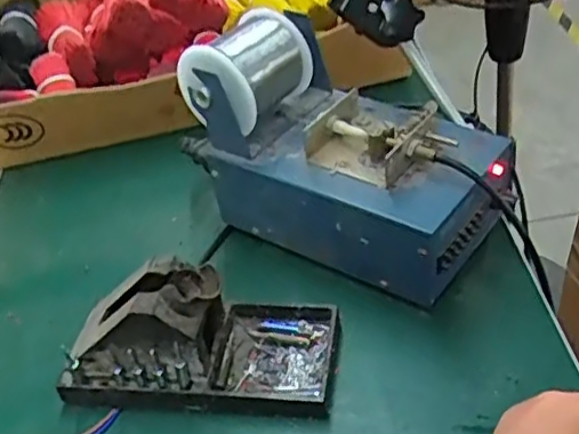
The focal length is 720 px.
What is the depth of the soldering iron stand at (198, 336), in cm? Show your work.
Edges: (76, 336), (338, 350)
Actual size ≈ 15.7 cm
Size in pixels = √((338 - 76)² + (350 - 336)²) = 262 px
Distance from the camera = focal length × actual size / size in pixels = 720 × 15.7 / 262 = 43.1 cm
